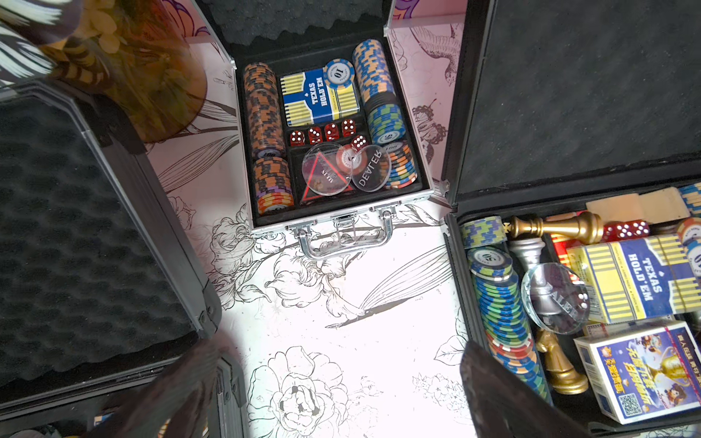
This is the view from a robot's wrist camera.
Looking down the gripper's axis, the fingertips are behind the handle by seventeen centimetres.
